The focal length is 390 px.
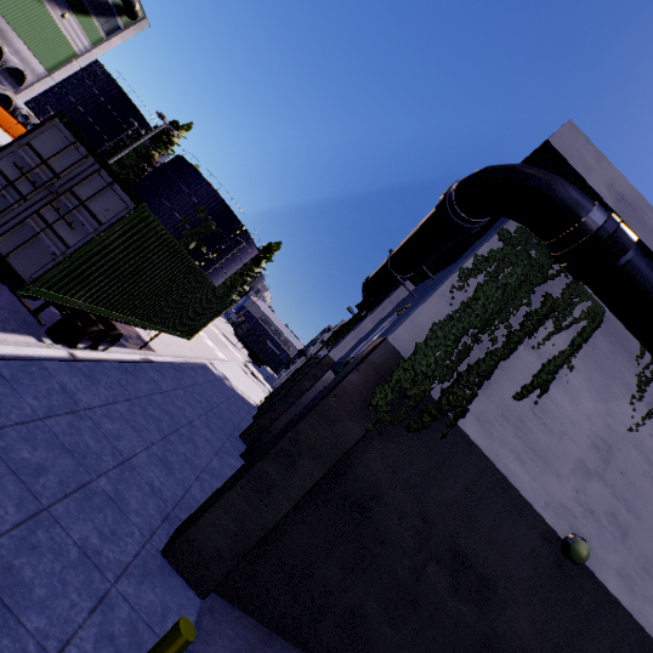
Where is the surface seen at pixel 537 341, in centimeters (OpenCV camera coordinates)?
(435, 29, 783)

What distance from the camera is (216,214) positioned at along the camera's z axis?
53.6 m

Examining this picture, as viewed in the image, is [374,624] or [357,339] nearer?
[374,624]

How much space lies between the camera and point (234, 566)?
21.1 ft

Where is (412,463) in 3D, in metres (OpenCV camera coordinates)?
(1.62, 2.51, 7.35)

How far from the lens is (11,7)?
2781 cm

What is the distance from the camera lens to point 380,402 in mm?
6732

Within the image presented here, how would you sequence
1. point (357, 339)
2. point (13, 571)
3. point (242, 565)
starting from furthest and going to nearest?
point (357, 339) → point (242, 565) → point (13, 571)

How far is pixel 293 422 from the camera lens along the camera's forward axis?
6914 mm

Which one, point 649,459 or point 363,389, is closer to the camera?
point 363,389

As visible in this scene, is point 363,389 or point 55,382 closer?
point 363,389

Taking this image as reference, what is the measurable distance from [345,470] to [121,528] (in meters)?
3.55

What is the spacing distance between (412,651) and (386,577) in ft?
4.17

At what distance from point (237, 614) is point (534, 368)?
692 centimetres

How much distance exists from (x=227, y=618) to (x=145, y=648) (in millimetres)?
1954

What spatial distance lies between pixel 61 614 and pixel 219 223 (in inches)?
2133

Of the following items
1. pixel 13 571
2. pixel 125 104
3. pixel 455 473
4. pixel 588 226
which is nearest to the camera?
pixel 13 571

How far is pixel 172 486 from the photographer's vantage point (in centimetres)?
835

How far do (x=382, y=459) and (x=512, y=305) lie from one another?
380cm

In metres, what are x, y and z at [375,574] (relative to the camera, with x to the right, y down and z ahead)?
(0.89, 4.33, 7.10)

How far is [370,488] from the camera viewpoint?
23.7ft

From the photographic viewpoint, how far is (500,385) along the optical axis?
302 inches

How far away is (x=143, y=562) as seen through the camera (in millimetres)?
5883
